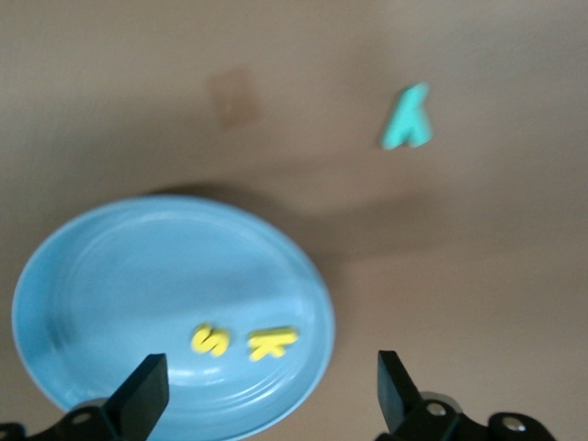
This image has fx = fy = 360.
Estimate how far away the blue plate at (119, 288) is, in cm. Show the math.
Physical size: about 19.2 cm
Opposite edges: (13, 318), (333, 318)
Apparent size = 333 - 13 = 320 px
Depth = focal length * physical size / apparent size = 360 * 19.2 / 320 = 21.6 cm
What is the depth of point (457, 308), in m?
0.265
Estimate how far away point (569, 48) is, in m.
0.201
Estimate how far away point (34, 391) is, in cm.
26.3
